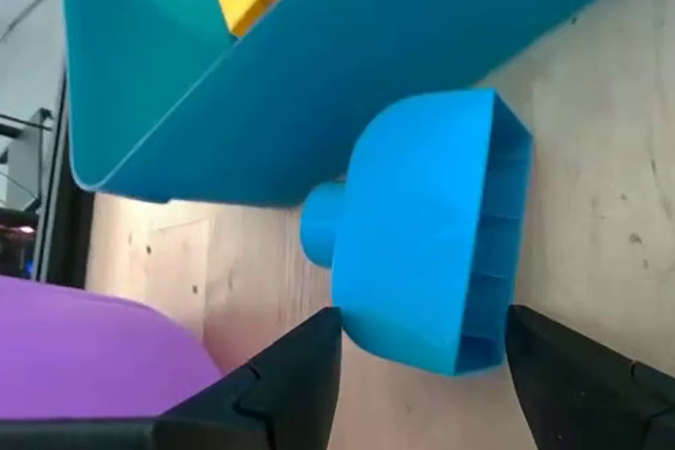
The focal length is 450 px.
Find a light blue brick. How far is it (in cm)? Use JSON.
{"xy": [431, 228], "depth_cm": 9.8}
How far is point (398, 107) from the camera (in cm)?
10.6
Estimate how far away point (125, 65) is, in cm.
15.7
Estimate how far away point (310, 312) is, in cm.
15.3
